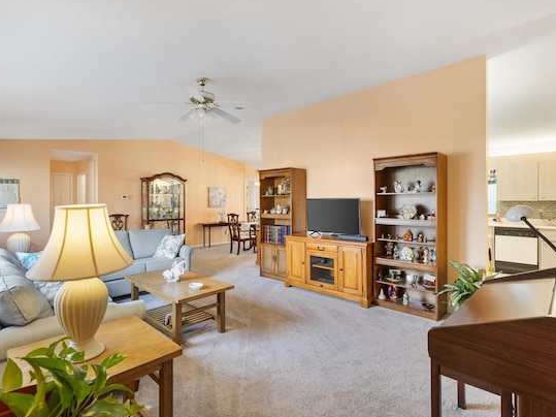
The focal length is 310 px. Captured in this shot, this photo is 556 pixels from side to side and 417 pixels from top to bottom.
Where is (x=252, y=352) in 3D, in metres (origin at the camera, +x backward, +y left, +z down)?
(-2.68, 0.23, 1.25)

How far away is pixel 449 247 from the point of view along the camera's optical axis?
11.9 feet

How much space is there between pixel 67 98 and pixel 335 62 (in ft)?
11.2

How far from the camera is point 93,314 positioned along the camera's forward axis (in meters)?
1.46

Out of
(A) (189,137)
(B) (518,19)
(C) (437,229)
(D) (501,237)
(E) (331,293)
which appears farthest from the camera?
(A) (189,137)

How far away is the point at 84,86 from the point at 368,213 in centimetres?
393

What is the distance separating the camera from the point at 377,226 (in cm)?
402

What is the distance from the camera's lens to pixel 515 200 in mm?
5811

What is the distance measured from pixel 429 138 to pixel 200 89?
2.89 metres

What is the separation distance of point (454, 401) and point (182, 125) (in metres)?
5.92

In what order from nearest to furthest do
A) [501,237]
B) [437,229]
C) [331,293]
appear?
[437,229] → [331,293] → [501,237]

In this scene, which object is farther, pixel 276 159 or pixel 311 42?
pixel 276 159

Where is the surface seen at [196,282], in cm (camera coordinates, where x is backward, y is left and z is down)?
(-325, 87, 78)

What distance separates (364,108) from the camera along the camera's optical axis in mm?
4343

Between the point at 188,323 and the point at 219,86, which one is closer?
the point at 188,323

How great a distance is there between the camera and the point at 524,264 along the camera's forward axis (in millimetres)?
5341

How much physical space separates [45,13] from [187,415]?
9.39 feet

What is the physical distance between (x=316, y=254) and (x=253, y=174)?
6297 mm

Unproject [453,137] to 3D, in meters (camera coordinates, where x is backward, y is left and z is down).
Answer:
(-3.58, -2.01, -0.81)

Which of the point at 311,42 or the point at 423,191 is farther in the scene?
the point at 423,191

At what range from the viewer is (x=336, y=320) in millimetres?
3422

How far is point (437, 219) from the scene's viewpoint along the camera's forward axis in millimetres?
3464

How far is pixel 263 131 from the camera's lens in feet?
19.1
